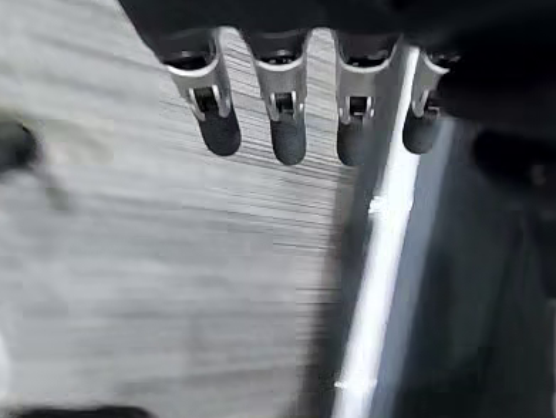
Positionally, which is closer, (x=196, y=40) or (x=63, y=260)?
(x=196, y=40)

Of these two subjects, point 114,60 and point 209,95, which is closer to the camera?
point 209,95

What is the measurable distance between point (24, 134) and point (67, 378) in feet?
1.052

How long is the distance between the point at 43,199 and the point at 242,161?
250 millimetres

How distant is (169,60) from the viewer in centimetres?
12.2

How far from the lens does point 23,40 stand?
0.569 metres

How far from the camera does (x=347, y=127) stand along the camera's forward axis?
16.8 cm

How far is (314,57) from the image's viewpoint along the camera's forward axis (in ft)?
2.282

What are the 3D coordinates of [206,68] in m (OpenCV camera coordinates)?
(-0.018, -0.037, 0.129)

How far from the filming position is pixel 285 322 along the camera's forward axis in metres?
0.758

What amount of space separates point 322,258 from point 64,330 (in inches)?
15.14

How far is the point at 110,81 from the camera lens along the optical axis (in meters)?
0.605

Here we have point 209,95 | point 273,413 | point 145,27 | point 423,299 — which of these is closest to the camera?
point 145,27

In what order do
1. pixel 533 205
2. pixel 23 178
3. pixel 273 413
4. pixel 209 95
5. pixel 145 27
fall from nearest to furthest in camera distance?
pixel 533 205 → pixel 145 27 → pixel 209 95 → pixel 23 178 → pixel 273 413

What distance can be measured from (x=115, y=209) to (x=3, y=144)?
0.133 m

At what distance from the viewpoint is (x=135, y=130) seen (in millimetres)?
624

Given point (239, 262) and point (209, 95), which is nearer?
point (209, 95)

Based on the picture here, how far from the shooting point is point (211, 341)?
0.713 meters

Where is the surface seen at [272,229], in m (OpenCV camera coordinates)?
(-0.009, 0.034, 0.720)

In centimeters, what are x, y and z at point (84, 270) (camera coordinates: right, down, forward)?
(-24.9, 8.4, 62.9)

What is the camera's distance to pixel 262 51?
143mm

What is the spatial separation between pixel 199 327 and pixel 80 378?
0.547 ft

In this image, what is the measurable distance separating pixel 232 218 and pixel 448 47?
2.086 ft
